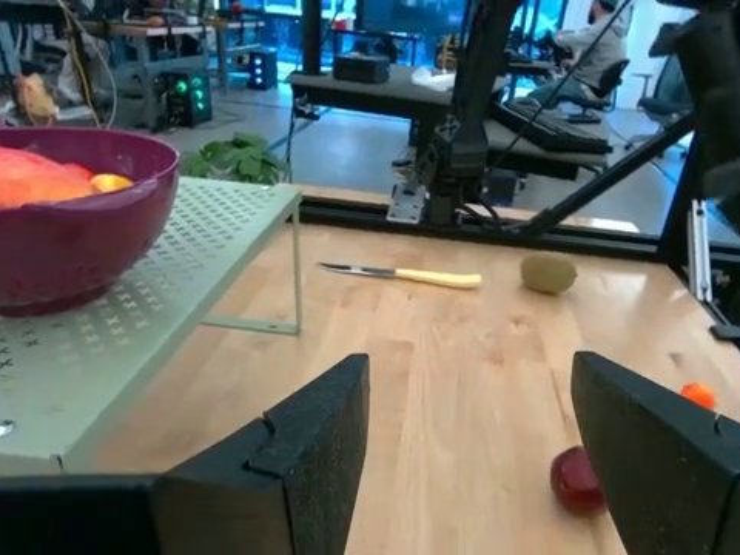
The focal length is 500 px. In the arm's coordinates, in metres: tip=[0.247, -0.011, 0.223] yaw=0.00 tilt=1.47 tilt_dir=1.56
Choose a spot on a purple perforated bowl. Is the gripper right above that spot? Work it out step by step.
Purple perforated bowl: at (25, 261)
Going straight down, the gripper lands: below the image
Offset right in the image ≈ -0.174 m
Offset up in the image ≈ 0.100 m
Image right, in the arm's axes = (cos(yaw), sin(yaw)) = (cos(0.00), sin(0.00)) = (1.000, 0.000)
Image up, in the arm's axes = (-sin(yaw), cos(yaw)) = (0.000, 1.000)
Move = offset right × image right + offset up × image up = -0.174 × (1.000, 0.000) + 0.100 × (0.000, 1.000) = (-0.174, 0.100) m
Target = tip + move = (0.247, -0.011) + (-0.174, 0.100) = (0.073, 0.089) m
Length of the move = √((-0.174)² + 0.100²) = 0.201 m
Lined up (within 0.02 m)? 0.201 ≥ 0.02, so no
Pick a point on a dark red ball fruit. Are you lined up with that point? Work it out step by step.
Dark red ball fruit: at (577, 487)
Going straight down, the gripper lands: below the image
Offset right in the image ≈ 0.117 m
Offset up in the image ≈ 0.154 m
Image right, in the arm's axes = (cos(yaw), sin(yaw)) = (cos(0.00), sin(0.00)) = (1.000, 0.000)
Image up, in the arm's axes = (-sin(yaw), cos(yaw)) = (0.000, 1.000)
Move = offset right × image right + offset up × image up = 0.117 × (1.000, 0.000) + 0.154 × (0.000, 1.000) = (0.117, 0.154) m
Target = tip + move = (0.247, -0.011) + (0.117, 0.154) = (0.364, 0.143) m
Length of the move = √(0.117² + 0.154²) = 0.193 m
Lined up (within 0.02 m)? 0.193 ≥ 0.02, so no
